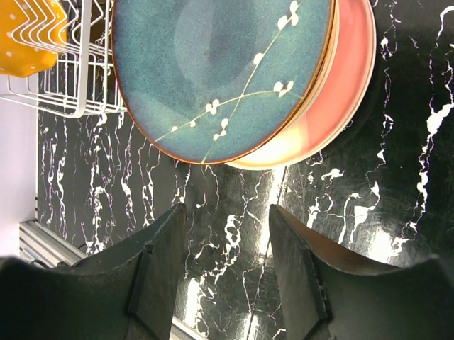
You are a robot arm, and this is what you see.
Straight-line range from the fingertips to the teal plate at 215,74: 13.9 centimetres.
The side offset from the fingertips to the pink plate at 314,130 works out to 7.9 centimetres right.
